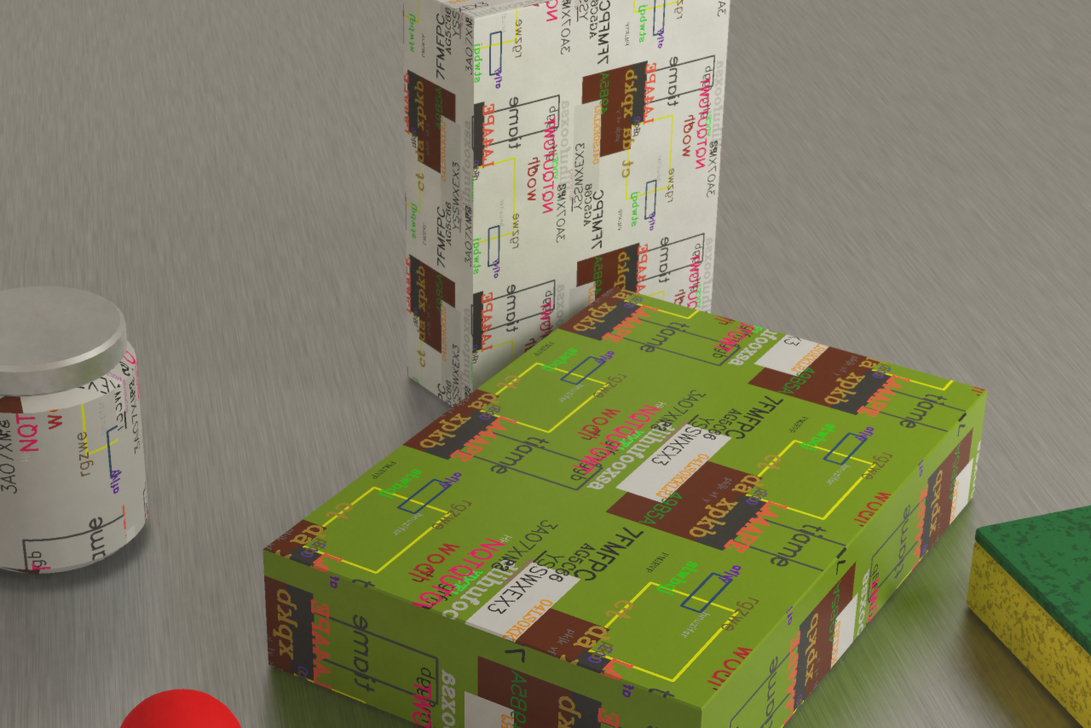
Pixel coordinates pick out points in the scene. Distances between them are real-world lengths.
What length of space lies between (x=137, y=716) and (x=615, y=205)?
1.337 feet

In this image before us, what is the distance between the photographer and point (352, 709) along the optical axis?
35.05 inches

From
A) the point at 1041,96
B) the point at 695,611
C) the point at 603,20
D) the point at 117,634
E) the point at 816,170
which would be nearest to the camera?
the point at 695,611

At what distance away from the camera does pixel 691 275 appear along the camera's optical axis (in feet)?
3.799

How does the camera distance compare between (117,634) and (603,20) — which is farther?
(603,20)

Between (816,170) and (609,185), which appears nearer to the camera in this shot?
(609,185)

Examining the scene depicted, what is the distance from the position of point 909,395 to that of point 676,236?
0.181 meters

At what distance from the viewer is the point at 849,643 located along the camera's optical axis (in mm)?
934

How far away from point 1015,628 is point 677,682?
18.9 centimetres

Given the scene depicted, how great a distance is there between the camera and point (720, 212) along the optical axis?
4.386ft

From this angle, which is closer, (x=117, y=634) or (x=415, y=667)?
(x=415, y=667)

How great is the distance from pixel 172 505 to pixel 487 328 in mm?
179

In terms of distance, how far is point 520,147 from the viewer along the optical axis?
104.9cm

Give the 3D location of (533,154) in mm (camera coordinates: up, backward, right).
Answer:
(101, -1056, -6)

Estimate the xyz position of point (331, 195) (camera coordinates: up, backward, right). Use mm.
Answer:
(104, -1348, -133)

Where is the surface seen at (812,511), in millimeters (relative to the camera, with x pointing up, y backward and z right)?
(-62, -920, 113)

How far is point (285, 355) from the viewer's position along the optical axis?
3.811 ft

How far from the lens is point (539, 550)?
89.0 cm

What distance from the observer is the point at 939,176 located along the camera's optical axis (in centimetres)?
139.3

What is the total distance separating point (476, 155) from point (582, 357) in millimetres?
108

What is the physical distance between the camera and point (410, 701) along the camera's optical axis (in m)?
0.878

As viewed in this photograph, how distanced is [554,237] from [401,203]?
0.895 ft

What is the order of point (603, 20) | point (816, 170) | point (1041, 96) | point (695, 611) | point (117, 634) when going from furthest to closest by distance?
point (1041, 96), point (816, 170), point (603, 20), point (117, 634), point (695, 611)
